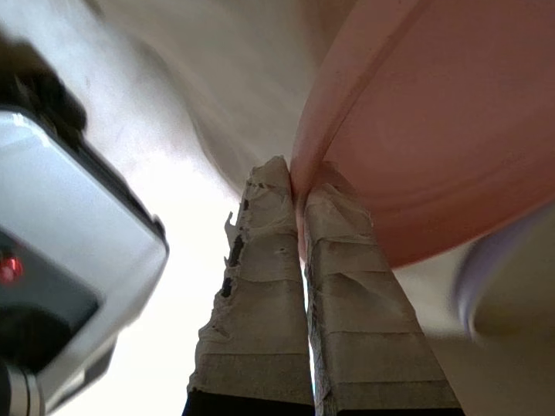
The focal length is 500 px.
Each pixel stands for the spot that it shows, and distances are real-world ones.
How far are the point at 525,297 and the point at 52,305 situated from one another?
457 millimetres

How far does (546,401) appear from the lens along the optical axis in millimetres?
439

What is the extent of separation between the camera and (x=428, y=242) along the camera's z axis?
8.04 inches

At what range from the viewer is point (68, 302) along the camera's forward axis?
529mm

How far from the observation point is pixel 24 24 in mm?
558

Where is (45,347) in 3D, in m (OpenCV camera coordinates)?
(-0.271, 0.163, 0.570)

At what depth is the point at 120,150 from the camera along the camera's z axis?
2.338 ft

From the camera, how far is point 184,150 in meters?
0.777

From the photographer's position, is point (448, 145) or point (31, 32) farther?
point (31, 32)

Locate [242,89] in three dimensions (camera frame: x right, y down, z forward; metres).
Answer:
(-0.014, -0.048, 0.202)

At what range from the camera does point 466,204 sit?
208 millimetres

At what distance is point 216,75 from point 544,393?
0.413 meters

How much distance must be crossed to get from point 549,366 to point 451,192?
333 millimetres

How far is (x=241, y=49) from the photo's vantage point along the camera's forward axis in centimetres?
17.9

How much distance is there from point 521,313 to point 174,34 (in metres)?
0.390

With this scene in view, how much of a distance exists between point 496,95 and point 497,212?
0.178 ft

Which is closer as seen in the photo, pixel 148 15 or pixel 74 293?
pixel 148 15

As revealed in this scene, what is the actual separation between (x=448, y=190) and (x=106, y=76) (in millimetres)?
552

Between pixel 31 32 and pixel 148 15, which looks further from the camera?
pixel 31 32

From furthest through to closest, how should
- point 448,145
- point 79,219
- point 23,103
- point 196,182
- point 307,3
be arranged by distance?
1. point 196,182
2. point 79,219
3. point 23,103
4. point 448,145
5. point 307,3

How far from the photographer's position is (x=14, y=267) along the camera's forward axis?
462 millimetres

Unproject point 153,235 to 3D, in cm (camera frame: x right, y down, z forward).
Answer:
(-13.3, 3.0, 53.4)

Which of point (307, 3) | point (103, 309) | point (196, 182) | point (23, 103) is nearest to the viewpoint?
point (307, 3)
